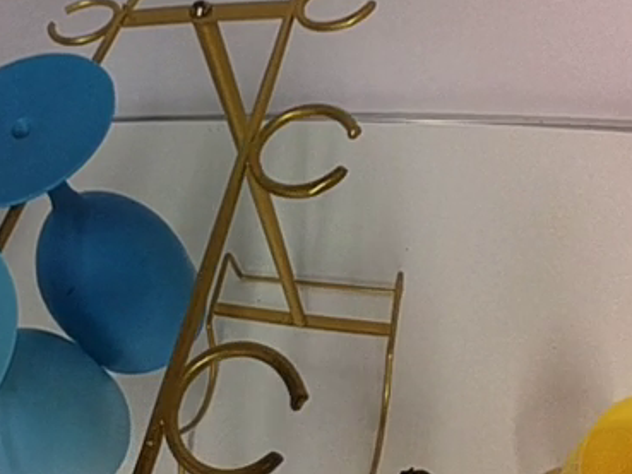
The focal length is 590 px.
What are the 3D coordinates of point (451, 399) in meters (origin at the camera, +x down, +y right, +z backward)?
(0.131, 0.111, -0.459)

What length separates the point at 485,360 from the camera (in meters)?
0.474

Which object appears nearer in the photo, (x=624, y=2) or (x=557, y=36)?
(x=624, y=2)

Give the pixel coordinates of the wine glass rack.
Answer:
(201, 12)

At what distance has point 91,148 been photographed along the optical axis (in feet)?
0.579

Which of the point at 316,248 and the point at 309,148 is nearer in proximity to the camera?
the point at 316,248

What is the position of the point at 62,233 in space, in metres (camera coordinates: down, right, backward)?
(-0.001, -0.112, -0.244)

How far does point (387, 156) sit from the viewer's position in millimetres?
608

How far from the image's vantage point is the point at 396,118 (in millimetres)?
640

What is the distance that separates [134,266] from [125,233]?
15 millimetres

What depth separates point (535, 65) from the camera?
0.577 meters

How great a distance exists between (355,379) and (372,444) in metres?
0.058

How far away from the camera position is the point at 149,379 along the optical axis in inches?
19.39

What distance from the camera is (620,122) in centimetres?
60.8

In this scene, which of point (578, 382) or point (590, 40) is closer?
point (578, 382)

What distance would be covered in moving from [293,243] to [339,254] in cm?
4.7

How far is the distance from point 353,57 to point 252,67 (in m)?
0.111

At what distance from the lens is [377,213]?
0.569 meters
